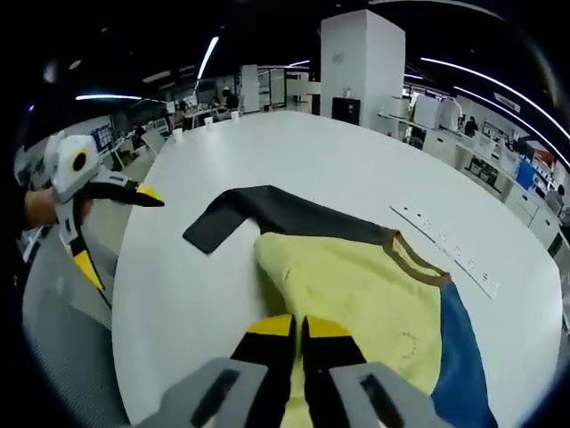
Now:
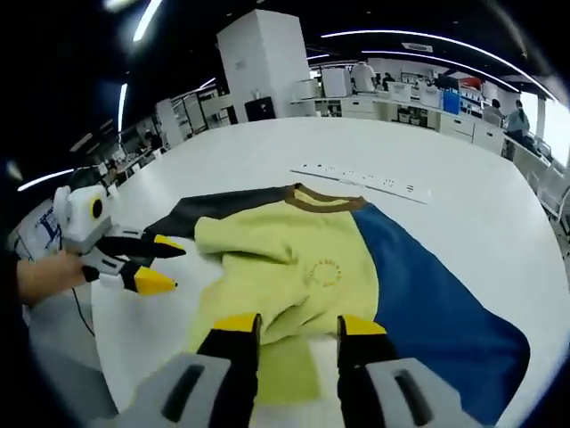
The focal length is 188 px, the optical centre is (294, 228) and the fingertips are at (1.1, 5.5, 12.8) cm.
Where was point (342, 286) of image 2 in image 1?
[413, 362]
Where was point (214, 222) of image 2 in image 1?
[302, 238]
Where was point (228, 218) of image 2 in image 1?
[320, 239]
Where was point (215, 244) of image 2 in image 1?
[295, 264]
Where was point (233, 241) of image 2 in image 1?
[320, 270]
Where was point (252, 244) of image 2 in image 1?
[339, 284]
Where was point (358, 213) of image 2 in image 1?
[444, 292]
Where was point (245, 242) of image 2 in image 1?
[332, 277]
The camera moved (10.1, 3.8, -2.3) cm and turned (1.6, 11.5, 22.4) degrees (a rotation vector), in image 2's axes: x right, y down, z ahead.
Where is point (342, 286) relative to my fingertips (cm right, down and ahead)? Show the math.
In image 1: (413, 362)
Lens distortion: too large to triangulate
Depth by eye: about 18.2 cm
Right of the camera: about 4.9 cm
Down from the camera: about 6.0 cm
Offset = (right, down, depth) - fingertips = (4.9, 6.0, 18.2) - (1.1, 5.5, 12.8) = (3.8, 0.5, 5.4) cm
Would the fingertips close on that exact spot? no
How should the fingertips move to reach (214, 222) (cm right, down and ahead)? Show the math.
In image 1: (302, 238)
Lens distortion: too large to triangulate
Depth by eye: about 27.8 cm
Right of the camera: about -12.7 cm
Down from the camera: about -0.9 cm
Offset = (right, down, depth) - fingertips = (-12.7, -0.9, 27.8) - (1.1, 5.5, 12.8) = (-13.8, -6.4, 15.0) cm
Would the fingertips close on that exact spot? no
